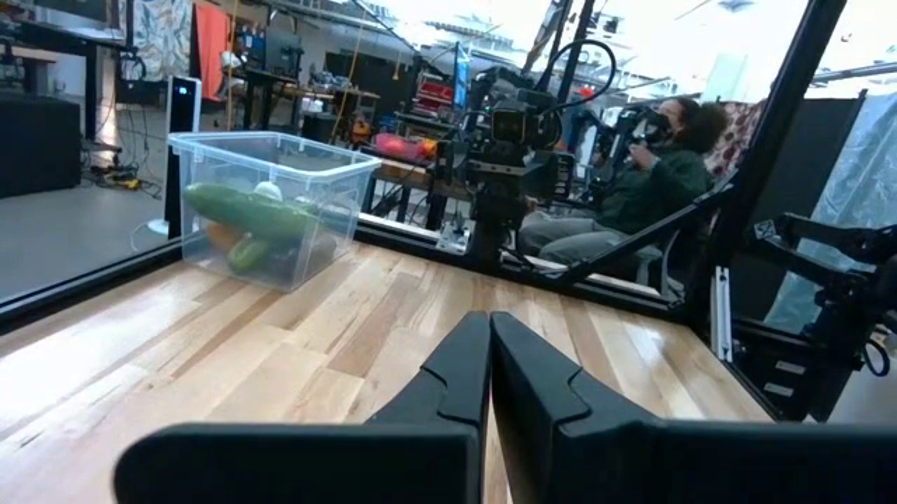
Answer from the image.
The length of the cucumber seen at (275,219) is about 15.2 centimetres.
